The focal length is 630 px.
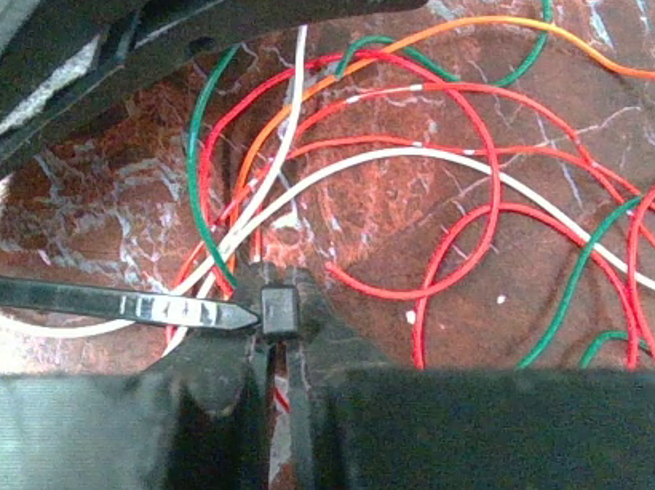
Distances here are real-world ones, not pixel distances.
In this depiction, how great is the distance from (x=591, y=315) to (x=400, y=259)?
0.06 m

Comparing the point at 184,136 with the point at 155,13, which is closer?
the point at 155,13

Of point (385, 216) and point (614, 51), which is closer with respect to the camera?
point (385, 216)

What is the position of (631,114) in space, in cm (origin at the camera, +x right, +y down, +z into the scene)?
(8.8, -3.8, 18.4)

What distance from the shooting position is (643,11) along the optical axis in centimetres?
19.0

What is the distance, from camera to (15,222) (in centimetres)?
14.5

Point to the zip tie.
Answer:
(93, 297)

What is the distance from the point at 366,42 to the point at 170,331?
0.302 ft

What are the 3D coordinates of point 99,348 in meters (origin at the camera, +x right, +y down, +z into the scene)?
(-0.054, 0.024, 0.146)

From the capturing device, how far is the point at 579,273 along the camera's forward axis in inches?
6.74

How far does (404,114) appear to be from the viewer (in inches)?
6.68

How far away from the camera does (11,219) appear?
14.5 cm

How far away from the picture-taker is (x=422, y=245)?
166mm

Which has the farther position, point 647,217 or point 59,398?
point 647,217

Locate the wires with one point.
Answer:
(235, 232)

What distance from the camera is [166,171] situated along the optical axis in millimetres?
154

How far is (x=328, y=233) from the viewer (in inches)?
6.35

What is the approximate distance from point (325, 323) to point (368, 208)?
65mm
